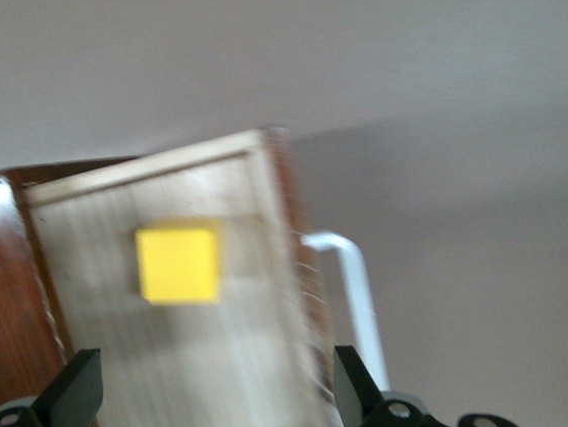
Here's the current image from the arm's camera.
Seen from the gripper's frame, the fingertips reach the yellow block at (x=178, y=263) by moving 26 mm to the left, 23 mm up and 64 mm forward.
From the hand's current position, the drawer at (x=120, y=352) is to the left.
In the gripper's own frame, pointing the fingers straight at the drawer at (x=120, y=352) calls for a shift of 75 mm to the left and 53 mm down.
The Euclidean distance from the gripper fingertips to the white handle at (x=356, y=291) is 153 mm.
